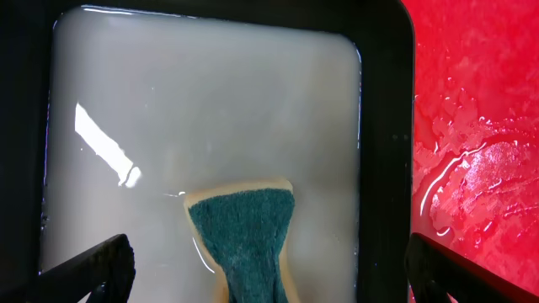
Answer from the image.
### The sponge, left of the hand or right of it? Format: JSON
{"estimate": "left"}

